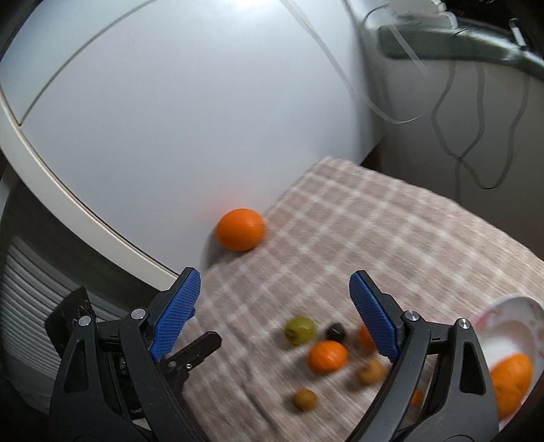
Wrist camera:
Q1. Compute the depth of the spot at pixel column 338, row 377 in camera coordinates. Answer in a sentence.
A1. It's about 6.2 in away.

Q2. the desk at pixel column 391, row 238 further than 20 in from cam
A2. No.

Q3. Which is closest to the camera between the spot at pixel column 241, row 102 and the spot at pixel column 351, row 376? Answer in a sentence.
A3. Pretty sure it's the spot at pixel column 351, row 376.

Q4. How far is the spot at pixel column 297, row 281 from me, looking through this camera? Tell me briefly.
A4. 10.0 in or so.

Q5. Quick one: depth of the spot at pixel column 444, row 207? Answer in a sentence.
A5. I'd estimate 8.2 in.

